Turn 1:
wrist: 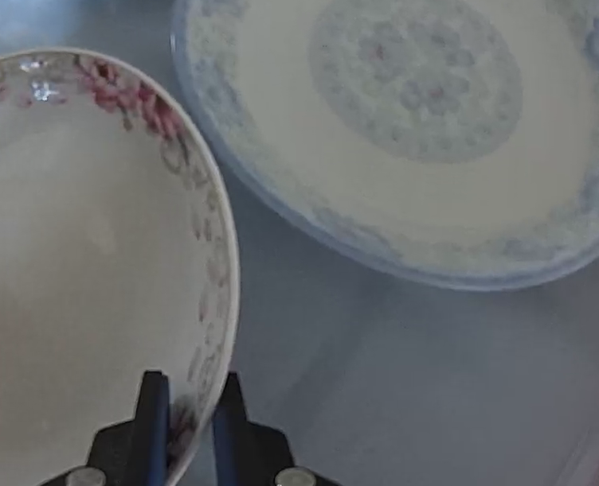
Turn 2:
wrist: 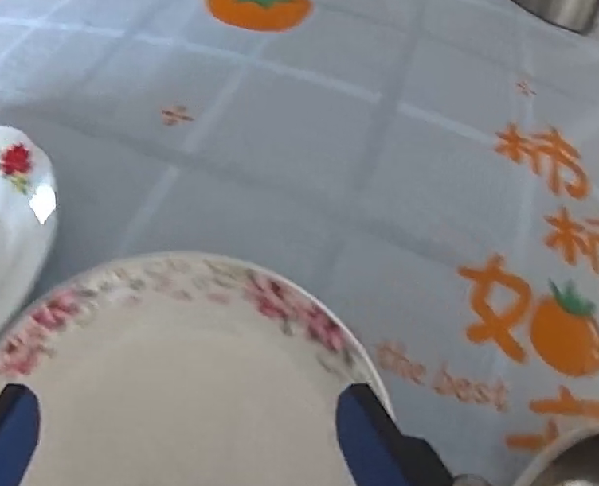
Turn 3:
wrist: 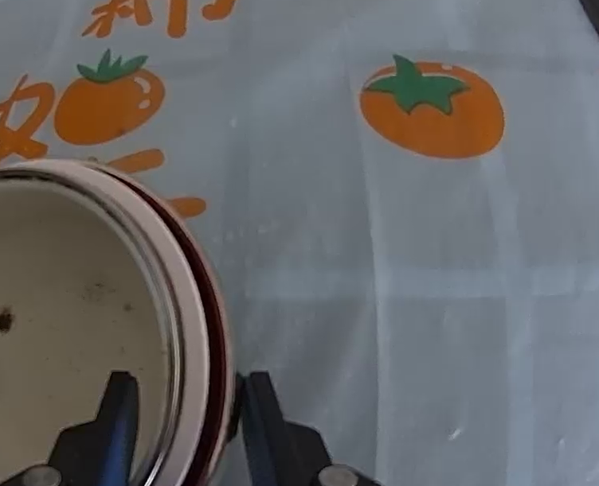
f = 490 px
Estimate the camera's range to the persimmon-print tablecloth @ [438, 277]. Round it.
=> about 0.17 metres
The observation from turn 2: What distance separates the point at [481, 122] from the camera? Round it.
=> about 0.33 metres
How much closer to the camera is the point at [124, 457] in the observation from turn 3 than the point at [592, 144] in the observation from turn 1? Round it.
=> 0.07 metres
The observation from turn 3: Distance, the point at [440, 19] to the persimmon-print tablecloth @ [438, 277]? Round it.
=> about 0.13 metres
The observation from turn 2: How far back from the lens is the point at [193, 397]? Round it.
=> about 0.20 metres
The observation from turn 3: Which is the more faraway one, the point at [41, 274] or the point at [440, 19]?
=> the point at [440, 19]
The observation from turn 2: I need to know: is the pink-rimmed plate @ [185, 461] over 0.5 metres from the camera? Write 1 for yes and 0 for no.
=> 0
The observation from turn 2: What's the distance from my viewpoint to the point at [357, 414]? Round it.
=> about 0.10 metres
